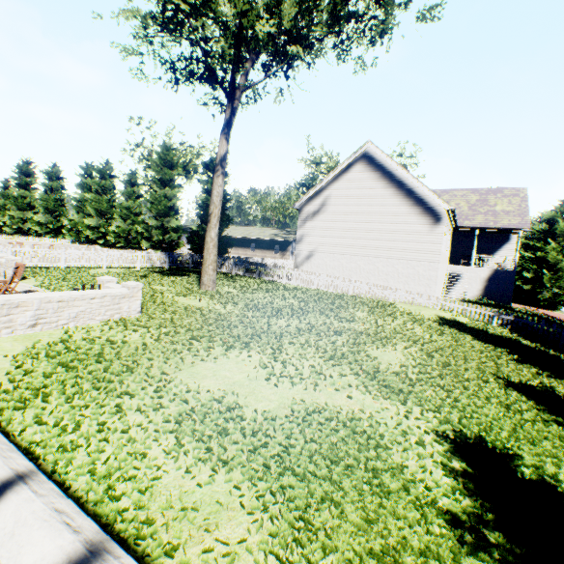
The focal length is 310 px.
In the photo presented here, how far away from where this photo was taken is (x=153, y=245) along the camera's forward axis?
3540 cm

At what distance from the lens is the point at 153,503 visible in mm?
3141

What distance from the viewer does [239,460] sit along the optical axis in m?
3.89

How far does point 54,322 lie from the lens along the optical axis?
7514 mm

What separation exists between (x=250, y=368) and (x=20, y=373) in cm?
398

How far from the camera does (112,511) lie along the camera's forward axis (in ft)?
9.73

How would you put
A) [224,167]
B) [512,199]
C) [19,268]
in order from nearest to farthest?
[19,268] → [224,167] → [512,199]

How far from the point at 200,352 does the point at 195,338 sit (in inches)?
31.4

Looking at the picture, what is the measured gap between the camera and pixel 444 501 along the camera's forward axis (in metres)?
3.98

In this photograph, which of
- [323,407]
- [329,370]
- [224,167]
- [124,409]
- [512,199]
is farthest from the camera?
[512,199]

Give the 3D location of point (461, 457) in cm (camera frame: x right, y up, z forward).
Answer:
(283, -277, 497)

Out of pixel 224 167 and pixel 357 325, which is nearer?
pixel 357 325

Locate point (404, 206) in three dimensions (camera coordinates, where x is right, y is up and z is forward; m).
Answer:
(8.00, 4.98, 20.18)

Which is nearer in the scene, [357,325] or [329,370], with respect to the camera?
[329,370]

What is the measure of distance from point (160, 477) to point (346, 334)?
7.56 m

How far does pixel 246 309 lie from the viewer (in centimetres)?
1212

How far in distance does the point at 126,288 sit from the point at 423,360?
29.2ft

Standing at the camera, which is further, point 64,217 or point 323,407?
point 64,217

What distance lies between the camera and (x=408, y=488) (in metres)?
3.96

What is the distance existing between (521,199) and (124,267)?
3465 cm

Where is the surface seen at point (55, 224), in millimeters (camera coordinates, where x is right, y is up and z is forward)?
(-33085, 8413, 44705)

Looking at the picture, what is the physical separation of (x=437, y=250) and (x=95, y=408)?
64.7ft

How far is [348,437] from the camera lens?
4788 mm
